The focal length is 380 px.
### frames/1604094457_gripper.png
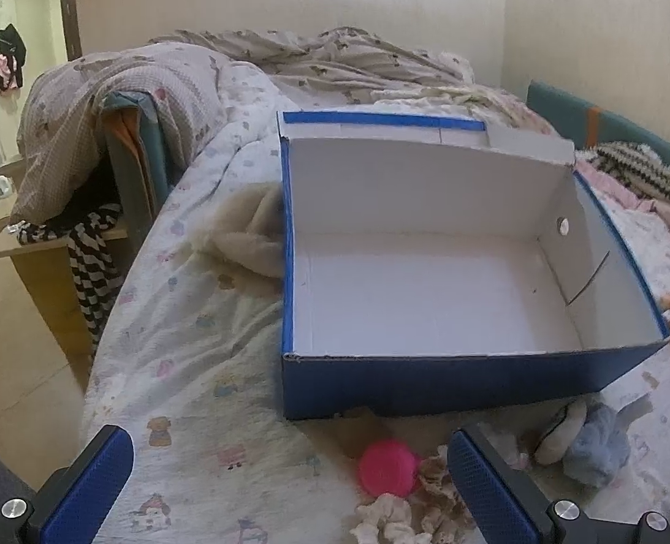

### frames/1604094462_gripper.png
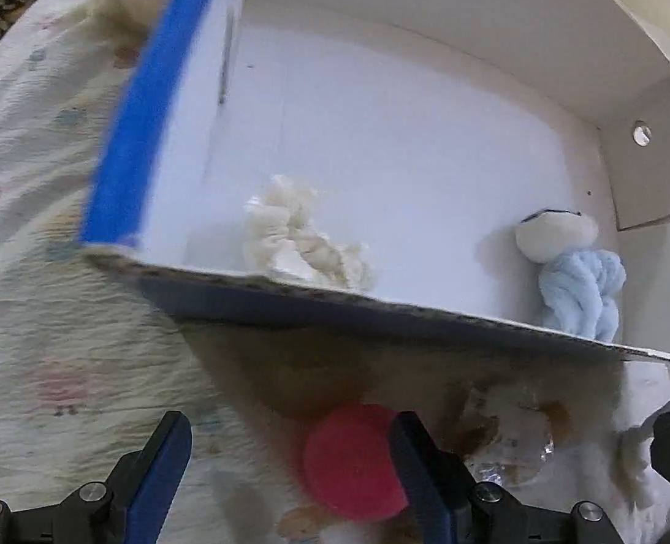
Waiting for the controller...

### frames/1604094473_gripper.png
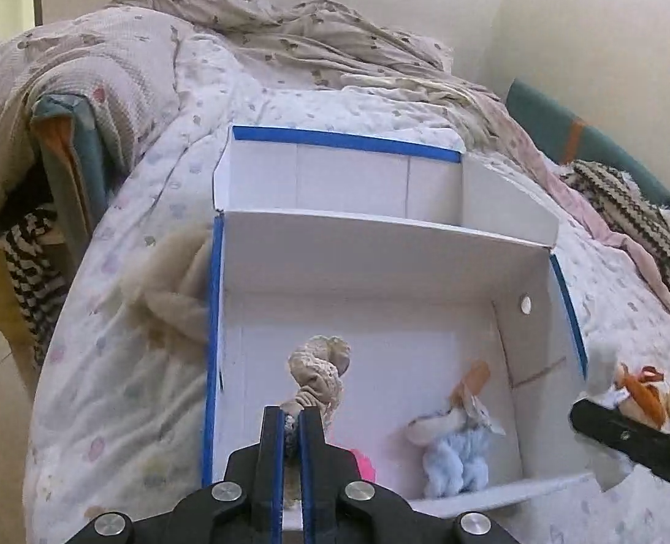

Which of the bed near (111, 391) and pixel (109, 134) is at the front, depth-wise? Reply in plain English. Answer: In the depth comparison of the bed near (111, 391) and pixel (109, 134), the closer one is the bed near (111, 391).
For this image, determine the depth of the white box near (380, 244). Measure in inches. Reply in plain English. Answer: The z-distance from the camera to the white box near (380, 244) is 13.5 inches.
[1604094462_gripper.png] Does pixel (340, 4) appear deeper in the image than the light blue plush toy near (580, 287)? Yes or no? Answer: yes
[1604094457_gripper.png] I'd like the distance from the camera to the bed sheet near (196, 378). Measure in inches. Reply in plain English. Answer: The bed sheet near (196, 378) is at a depth of 12.0 inches.
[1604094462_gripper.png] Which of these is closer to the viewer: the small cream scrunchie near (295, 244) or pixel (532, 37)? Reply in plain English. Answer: When the small cream scrunchie near (295, 244) and pixel (532, 37) are compared by distance to the camera, the closer is the small cream scrunchie near (295, 244).
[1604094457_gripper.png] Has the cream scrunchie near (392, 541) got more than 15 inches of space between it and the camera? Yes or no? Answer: no
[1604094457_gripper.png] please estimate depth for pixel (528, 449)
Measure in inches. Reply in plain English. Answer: The camera is separated from pixel (528, 449) by 10.6 inches.
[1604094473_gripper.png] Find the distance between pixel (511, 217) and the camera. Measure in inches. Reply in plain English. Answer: Pixel (511, 217) has a depth from the camera of 17.5 inches.
